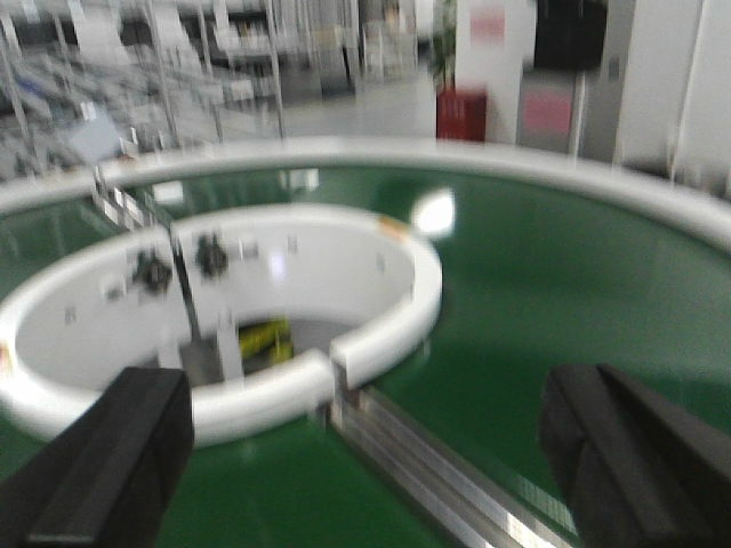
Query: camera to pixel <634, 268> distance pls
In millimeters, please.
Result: 891mm
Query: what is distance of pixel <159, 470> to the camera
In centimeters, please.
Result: 10.3cm
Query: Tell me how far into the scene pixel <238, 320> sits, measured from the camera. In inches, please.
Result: 44.7in
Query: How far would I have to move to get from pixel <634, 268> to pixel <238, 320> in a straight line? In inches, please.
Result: 28.7in
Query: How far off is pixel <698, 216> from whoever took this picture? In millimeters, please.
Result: 1005mm
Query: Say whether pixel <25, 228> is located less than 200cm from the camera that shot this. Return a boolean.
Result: true
